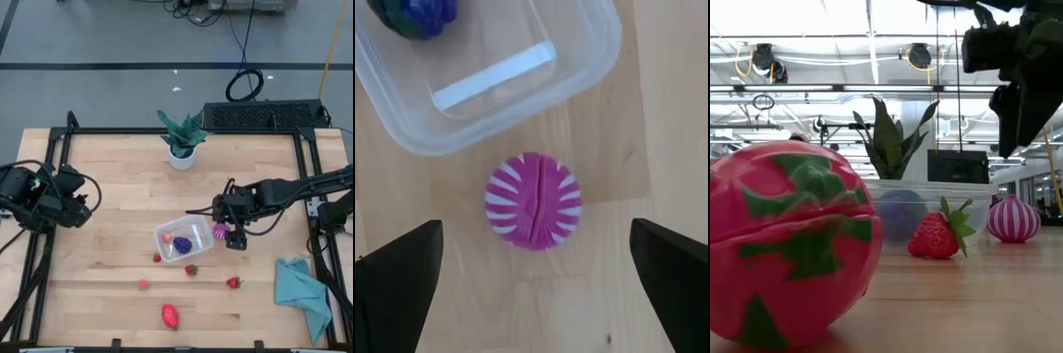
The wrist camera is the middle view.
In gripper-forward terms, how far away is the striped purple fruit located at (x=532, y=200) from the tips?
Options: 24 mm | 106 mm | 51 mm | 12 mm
51 mm
